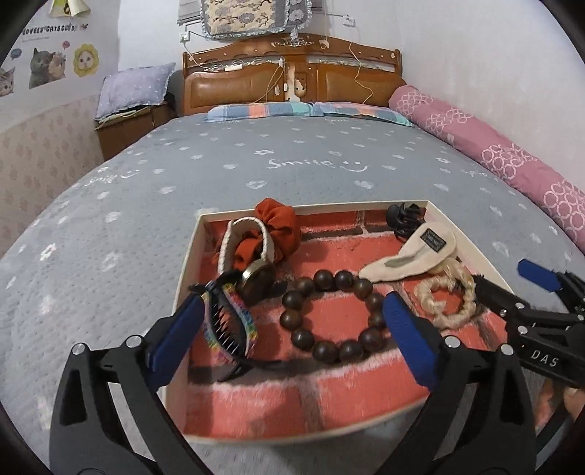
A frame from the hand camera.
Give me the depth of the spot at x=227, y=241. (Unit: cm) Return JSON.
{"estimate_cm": 20.9}
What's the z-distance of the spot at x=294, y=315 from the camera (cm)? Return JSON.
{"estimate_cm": 17.1}
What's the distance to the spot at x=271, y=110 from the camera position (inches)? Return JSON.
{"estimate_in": 45.7}
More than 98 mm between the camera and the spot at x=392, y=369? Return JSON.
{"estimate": true}
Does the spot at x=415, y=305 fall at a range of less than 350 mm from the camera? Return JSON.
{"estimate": true}
